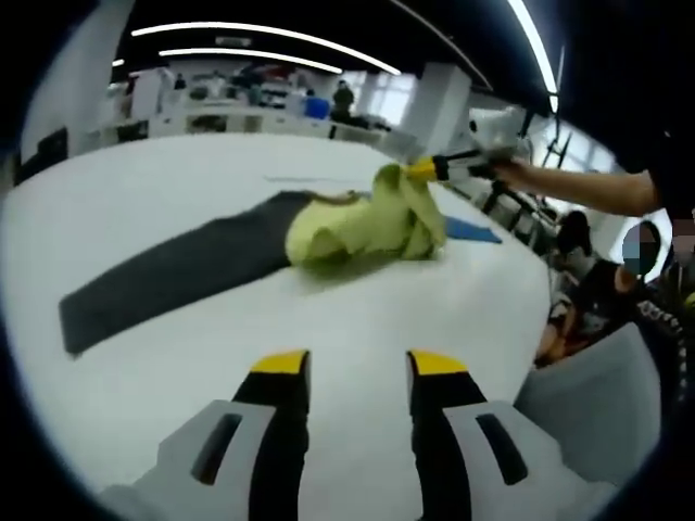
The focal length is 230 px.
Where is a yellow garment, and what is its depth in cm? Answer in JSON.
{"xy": [399, 223], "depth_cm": 33.8}
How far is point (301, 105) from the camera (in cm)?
236.1
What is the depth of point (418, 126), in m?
3.96
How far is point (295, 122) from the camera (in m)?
2.04
